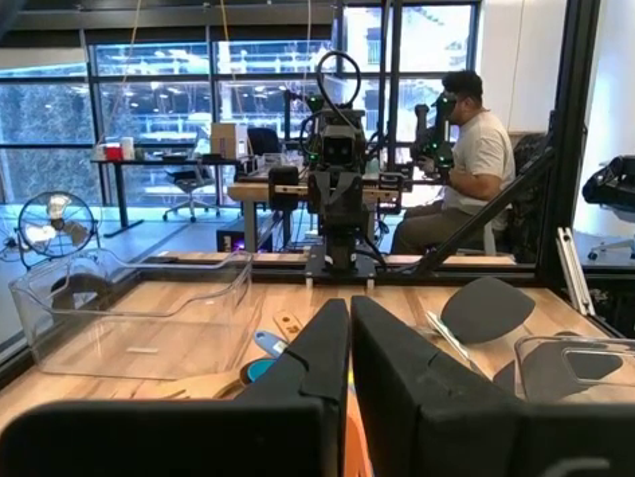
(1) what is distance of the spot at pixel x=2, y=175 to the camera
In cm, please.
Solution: 486.5 cm
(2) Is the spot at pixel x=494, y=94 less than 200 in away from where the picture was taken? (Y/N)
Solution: Y
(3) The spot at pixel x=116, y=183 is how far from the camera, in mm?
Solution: 4366 mm
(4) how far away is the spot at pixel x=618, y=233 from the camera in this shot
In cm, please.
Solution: 363.5 cm
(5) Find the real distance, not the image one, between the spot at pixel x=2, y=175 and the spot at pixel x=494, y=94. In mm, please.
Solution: 5437 mm
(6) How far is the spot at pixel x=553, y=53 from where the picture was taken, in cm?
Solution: 419.6 cm
